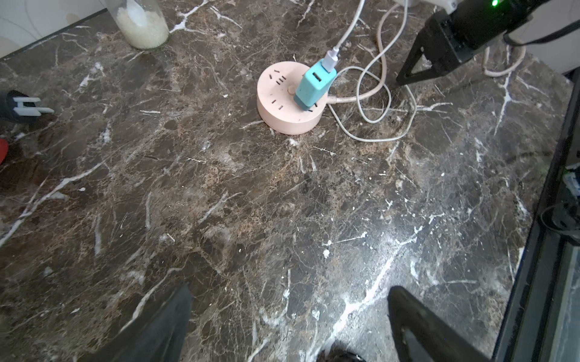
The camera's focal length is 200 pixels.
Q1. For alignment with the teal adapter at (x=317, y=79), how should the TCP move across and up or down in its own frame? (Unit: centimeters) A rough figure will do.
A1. 3 centimeters to the right, 8 centimeters up.

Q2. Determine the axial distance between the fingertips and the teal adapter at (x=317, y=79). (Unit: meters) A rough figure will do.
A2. About 0.19 meters.

